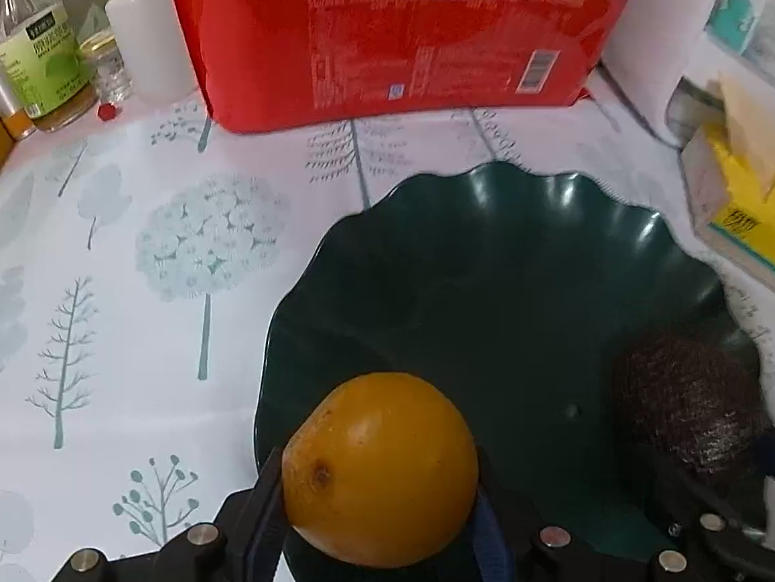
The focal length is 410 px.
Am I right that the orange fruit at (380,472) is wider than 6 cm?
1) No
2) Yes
1) No
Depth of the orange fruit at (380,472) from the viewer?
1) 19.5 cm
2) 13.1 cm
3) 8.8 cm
3) 8.8 cm
